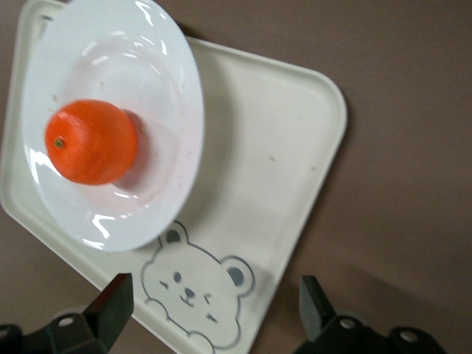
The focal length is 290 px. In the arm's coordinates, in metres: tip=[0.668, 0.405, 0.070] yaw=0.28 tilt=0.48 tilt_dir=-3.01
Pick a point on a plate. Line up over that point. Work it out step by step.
Plate: at (119, 51)
Where the gripper would land: (264, 249)
Gap right in the image: about -0.135 m
Gap up in the image: about 0.173 m
Image right, in the arm's axes = (cos(yaw), sin(yaw)) = (cos(0.28), sin(0.28)) = (0.961, 0.276)
Image up, in the arm's axes = (-sin(yaw), cos(yaw)) = (-0.276, 0.961)
Move = gap right * image right + gap up * image up = -0.135 * (0.961, 0.276) + 0.173 * (-0.276, 0.961) = (-0.177, 0.129) m
Target = tip + move = (0.668, 0.405) + (-0.177, 0.129) = (0.491, 0.534) m
Length of the move = sqrt((-0.177)^2 + 0.129^2) = 0.219 m
Already lined up (within 0.02 m)? 0.219 >= 0.02, so no
